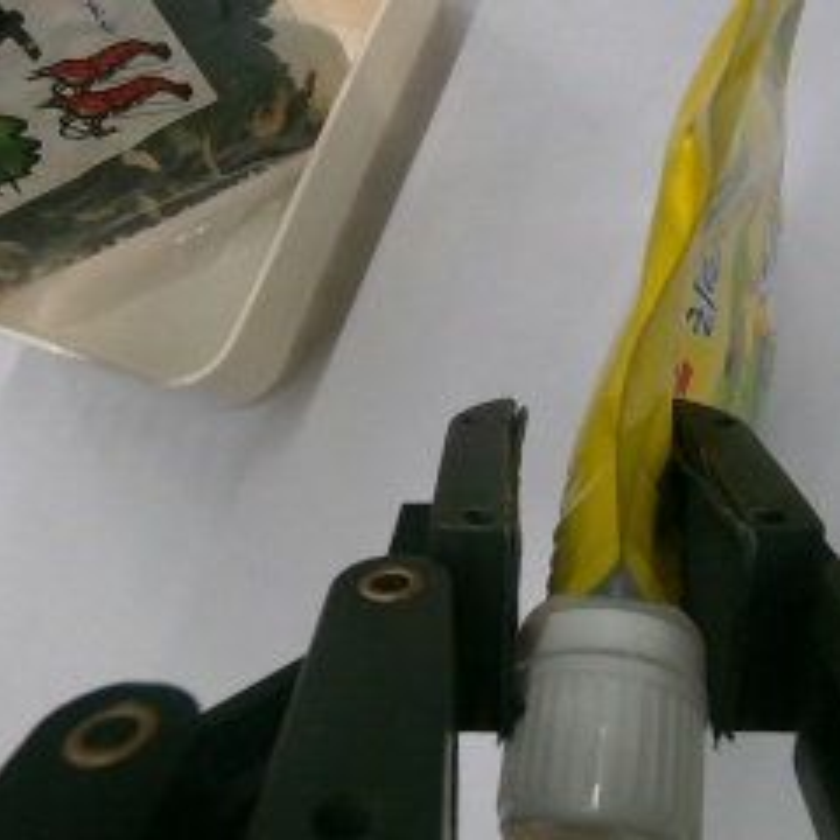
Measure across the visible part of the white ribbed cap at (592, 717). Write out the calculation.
Physical size ≈ 1.9 cm
Endpoints: (519, 717), (705, 717)
Size in the image = 705 - 519 = 186 px
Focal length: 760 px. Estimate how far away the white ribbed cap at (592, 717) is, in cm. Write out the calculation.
Distance = focal length · physical size / size in the image = 760 · 1.9 / 186 = 7.8 cm
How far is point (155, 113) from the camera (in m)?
0.246
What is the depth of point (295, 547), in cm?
28.7
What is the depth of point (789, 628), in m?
0.077
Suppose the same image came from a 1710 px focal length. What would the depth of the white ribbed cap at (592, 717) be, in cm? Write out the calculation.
Distance = focal length · physical size / size in the image = 1710 · 1.9 / 186 = 17.5 cm
